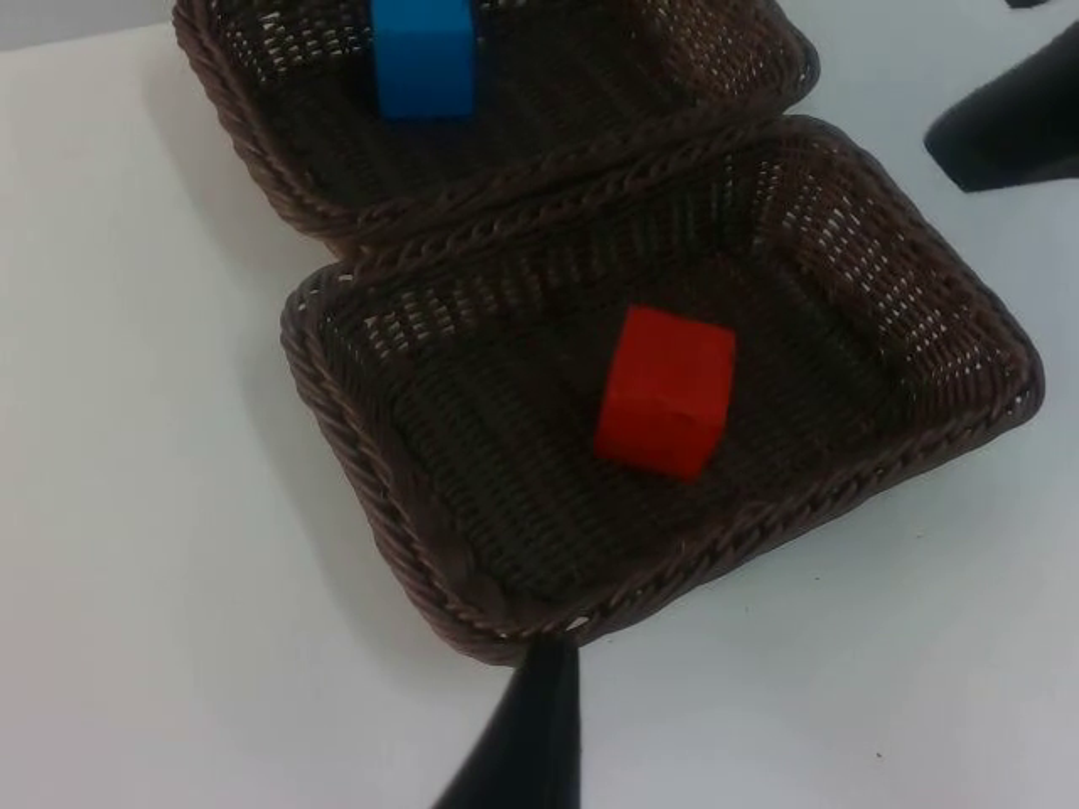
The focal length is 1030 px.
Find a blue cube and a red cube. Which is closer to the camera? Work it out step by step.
Blue cube: at (424, 58), depth ≈ 52.6 cm
Red cube: at (666, 393), depth ≈ 42.2 cm
Depths: 42.2 < 52.6
Closer to the camera: red cube
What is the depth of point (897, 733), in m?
0.42
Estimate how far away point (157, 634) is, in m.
0.41
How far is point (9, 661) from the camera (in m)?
0.40
